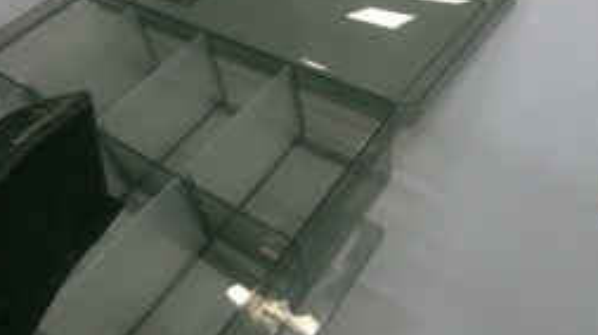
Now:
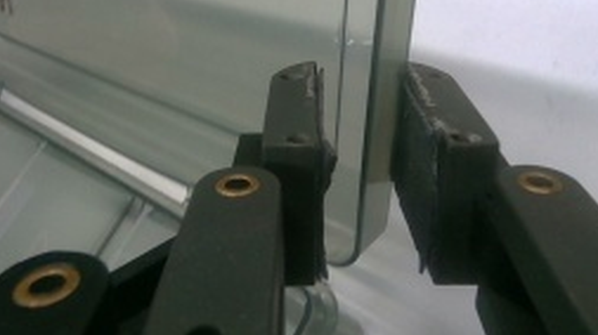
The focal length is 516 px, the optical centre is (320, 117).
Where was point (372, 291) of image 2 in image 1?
[397, 154]
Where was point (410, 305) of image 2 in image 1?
[421, 162]
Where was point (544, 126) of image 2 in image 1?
[501, 86]
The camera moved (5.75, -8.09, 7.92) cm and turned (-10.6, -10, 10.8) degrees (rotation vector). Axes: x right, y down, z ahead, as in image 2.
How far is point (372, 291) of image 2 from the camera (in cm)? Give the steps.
Match in image 1: (397, 154)
Lens distortion: small
Corrected for the turn = (397, 154) rotated by (10.6, 10, -10.8) degrees = (490, 33)
Disparity in y = 33 - 291 = -258 px
Pixels from centre = 33 - 117 = -84 px
Depth = (focal length · move down - pixels from centre · move ahead) / disparity = (516 · (-8.09) - (-84) · 7.92) / (-258) = (-4174.44 - (-665.28)) / (-258) = -3509.16 / (-258) = 13.6 cm
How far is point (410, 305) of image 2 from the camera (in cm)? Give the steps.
Match in image 1: (421, 162)
Lens distortion: small
Corrected for the turn = (421, 162) rotated by (10.6, 10, -10.8) degrees = (517, 37)
Disparity in y = 37 - 305 = -268 px
Pixels from centre = 37 - 117 = -80 px
Depth = (focal length · move down - pixels from centre · move ahead) / disparity = (516 · (-8.09) - (-80) · 7.92) / (-268) = (-4174.44 - (-633.6)) / (-268) = -3540.84 / (-268) = 13.2 cm
